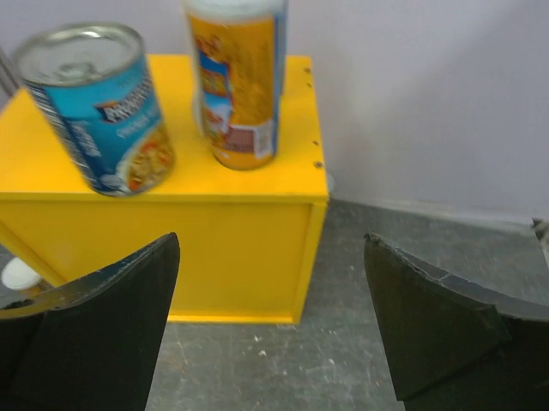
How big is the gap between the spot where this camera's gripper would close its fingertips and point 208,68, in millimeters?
154

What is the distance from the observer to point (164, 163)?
295 mm

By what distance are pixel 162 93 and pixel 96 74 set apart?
0.582 ft

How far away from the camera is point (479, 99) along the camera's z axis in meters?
0.533

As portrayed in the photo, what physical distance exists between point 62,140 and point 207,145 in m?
0.126

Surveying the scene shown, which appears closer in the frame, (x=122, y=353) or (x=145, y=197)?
(x=122, y=353)

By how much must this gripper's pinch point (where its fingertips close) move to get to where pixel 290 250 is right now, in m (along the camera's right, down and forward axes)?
(0.020, 0.034, 0.239)

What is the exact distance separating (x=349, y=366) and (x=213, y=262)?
0.971ft

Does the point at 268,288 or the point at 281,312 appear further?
the point at 281,312

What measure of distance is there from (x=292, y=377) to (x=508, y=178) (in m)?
0.542

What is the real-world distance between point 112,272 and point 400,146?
0.621m

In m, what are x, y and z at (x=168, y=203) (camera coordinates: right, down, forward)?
(-0.099, -0.003, 0.313)

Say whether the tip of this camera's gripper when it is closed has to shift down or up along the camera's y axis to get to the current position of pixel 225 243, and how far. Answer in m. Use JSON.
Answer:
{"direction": "down", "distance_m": 0.025}

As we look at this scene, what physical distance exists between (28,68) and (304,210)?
237 millimetres

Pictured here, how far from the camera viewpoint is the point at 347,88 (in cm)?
56.5

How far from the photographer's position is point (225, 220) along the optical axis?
1.109 feet

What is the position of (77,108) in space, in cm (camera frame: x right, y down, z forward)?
(-12.9, -6.5, 21.8)

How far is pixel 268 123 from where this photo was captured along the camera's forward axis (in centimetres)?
28.0

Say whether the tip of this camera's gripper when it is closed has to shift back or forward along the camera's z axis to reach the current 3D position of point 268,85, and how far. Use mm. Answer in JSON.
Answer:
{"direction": "forward", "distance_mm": 102}

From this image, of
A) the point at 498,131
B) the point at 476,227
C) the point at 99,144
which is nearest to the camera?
the point at 99,144

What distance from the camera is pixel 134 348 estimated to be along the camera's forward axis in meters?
0.102

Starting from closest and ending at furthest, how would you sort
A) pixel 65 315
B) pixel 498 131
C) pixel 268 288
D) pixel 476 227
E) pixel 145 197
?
1. pixel 65 315
2. pixel 145 197
3. pixel 268 288
4. pixel 498 131
5. pixel 476 227

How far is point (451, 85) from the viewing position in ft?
1.718

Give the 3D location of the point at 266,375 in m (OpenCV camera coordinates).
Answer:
(-0.013, 0.265, 0.522)

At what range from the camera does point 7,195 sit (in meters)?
0.297

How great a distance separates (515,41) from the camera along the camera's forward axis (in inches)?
18.09

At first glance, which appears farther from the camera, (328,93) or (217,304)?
(328,93)
